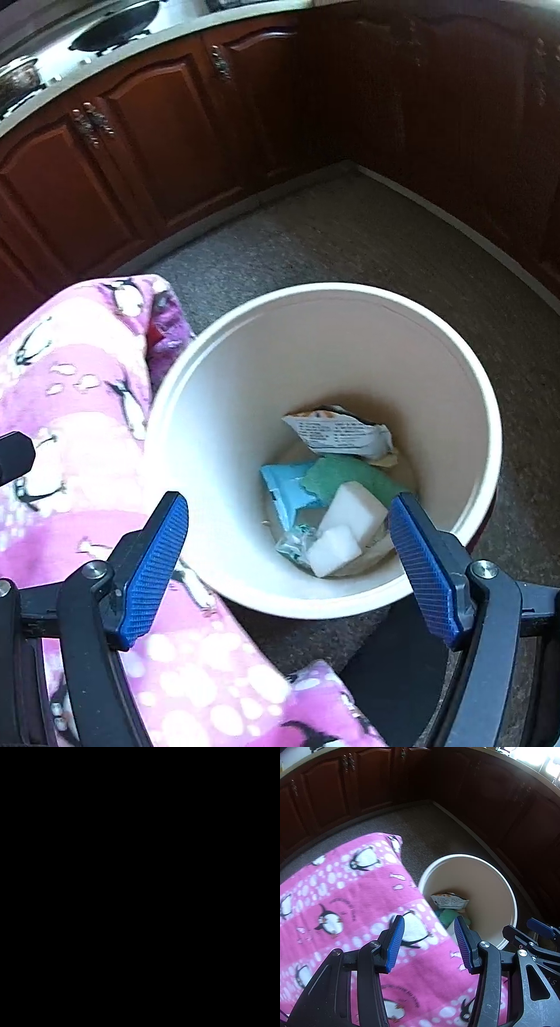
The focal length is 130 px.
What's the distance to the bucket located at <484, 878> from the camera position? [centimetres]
Roughly 36.8 centimeters
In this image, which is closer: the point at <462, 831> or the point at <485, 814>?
The point at <485, 814>
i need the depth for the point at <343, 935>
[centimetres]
Roughly 15.0 centimeters
